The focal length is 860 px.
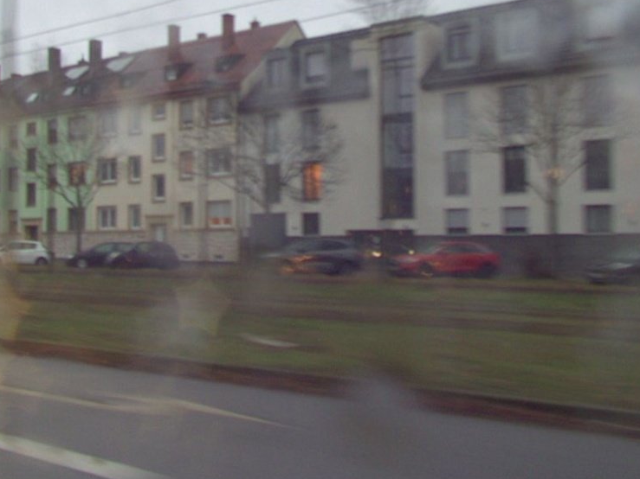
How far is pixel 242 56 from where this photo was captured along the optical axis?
54.2m

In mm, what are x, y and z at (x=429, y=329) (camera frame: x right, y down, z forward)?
(1358, 1106, 11143)

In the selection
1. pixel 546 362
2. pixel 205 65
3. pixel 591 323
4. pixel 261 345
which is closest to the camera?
pixel 546 362

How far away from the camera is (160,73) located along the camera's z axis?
58.0 m

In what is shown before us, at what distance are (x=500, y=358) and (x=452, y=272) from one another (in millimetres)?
24083

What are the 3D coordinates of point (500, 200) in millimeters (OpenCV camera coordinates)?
(8440, -1846, 41961)

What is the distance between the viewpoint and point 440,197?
143 ft

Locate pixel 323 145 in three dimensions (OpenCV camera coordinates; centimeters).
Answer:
(11, -501, 4756)

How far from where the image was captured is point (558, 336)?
10587 mm

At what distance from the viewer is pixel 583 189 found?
39885mm

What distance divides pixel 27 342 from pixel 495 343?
547 cm

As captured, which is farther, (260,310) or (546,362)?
(260,310)

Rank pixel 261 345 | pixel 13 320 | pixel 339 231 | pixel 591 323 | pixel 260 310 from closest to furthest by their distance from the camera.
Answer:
pixel 261 345 < pixel 13 320 < pixel 591 323 < pixel 260 310 < pixel 339 231

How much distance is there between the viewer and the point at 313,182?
48219 millimetres

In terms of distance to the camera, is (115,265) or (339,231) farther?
(339,231)

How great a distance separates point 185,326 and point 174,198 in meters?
43.0

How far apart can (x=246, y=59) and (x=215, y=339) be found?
4487 cm

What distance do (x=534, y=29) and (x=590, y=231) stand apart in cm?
963

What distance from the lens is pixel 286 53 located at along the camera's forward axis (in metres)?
49.7

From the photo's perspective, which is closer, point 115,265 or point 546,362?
point 546,362

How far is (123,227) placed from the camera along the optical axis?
56.2 metres

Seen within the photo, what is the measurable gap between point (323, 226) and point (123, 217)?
15.9m

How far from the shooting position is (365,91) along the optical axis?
45736mm
